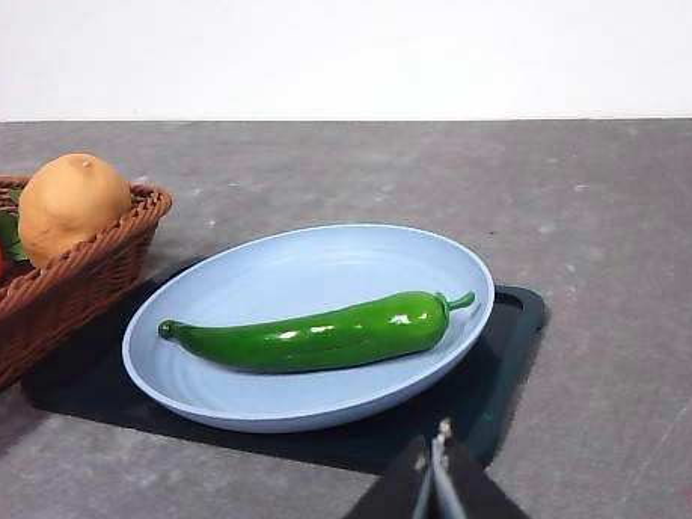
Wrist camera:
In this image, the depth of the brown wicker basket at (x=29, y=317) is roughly 364 millimetres.
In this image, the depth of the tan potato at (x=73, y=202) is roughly 394 millimetres.
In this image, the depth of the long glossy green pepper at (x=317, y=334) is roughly 343 millimetres.
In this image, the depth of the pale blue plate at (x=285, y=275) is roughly 439 millimetres.
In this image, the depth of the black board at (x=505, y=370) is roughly 348 millimetres.
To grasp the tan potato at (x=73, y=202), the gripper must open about 67 millimetres.
